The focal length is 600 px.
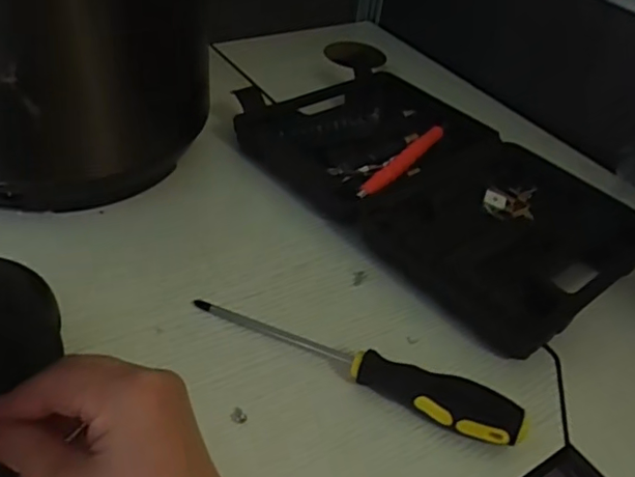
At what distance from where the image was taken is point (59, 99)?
1.488 feet

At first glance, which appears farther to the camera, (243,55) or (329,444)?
(243,55)

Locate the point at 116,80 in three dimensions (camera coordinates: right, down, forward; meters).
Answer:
(-0.159, -0.125, 0.472)

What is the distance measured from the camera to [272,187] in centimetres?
52.9

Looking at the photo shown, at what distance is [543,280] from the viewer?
433mm

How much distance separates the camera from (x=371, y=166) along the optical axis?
0.55 meters

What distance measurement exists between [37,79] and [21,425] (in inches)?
11.29

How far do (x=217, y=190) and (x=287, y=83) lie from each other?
20.0 cm

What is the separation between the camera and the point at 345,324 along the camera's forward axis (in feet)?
1.37

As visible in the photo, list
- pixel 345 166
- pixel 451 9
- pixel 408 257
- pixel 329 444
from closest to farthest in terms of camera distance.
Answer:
pixel 329 444 → pixel 408 257 → pixel 345 166 → pixel 451 9

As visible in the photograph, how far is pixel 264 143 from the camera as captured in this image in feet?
1.81

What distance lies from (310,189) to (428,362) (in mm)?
190

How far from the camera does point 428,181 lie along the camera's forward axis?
0.54m

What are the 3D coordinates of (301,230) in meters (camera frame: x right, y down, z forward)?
(-0.013, -0.006, 0.490)

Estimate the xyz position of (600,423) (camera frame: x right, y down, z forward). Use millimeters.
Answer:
(179, 117, 379)

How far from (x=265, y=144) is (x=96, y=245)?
180mm

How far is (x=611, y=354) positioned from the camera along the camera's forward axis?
0.41 metres

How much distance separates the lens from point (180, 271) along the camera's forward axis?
44.2 centimetres

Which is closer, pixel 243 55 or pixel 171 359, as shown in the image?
pixel 171 359

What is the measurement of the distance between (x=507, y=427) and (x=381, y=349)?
3.78 inches

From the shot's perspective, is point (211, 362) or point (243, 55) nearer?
point (211, 362)

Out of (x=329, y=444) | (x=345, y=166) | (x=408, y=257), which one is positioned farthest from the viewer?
(x=345, y=166)

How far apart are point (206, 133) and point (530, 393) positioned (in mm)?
372
